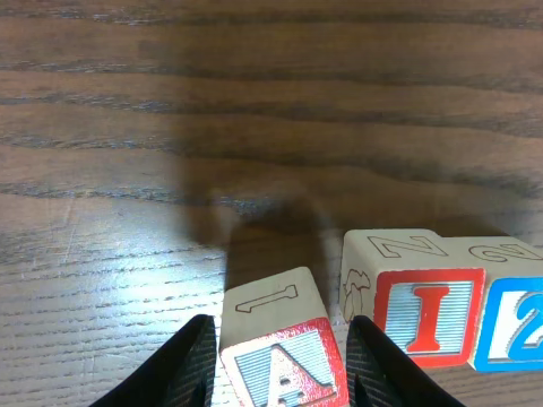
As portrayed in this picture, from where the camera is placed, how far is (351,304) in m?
0.111

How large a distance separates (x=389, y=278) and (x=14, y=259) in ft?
0.362

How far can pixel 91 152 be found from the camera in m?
0.106

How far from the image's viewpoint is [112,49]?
0.099 meters

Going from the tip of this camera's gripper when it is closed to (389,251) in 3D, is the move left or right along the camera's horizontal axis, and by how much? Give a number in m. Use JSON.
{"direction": "right", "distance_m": 0.032}

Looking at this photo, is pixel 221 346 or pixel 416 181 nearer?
pixel 221 346

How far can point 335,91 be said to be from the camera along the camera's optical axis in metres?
0.107

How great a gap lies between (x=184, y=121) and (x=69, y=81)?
32 mm

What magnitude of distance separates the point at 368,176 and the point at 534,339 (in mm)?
65

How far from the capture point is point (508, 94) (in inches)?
4.38

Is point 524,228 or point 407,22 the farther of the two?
point 524,228

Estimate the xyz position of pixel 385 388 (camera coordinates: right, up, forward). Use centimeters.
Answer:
(2.0, -3.2, 6.3)

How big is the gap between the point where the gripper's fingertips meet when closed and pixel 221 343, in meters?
0.014

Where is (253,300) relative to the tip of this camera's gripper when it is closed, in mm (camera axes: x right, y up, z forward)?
(-6, 5, 13)

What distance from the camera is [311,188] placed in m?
0.114

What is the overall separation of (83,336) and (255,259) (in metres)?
0.063

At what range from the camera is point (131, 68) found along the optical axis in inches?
3.97

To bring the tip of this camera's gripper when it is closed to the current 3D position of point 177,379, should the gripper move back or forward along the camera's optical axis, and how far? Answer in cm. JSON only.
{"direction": "back", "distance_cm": 3.0}

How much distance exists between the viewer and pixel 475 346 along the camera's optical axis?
99 millimetres

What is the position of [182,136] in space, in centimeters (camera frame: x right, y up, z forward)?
(-2.6, 2.0, 10.7)

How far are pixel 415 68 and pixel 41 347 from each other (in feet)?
0.486

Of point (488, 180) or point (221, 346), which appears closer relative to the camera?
point (221, 346)

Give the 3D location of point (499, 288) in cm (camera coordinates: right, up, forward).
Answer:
(6.0, -2.2, 9.4)

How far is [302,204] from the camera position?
0.379 ft

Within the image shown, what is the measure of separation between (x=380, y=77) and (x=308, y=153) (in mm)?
30
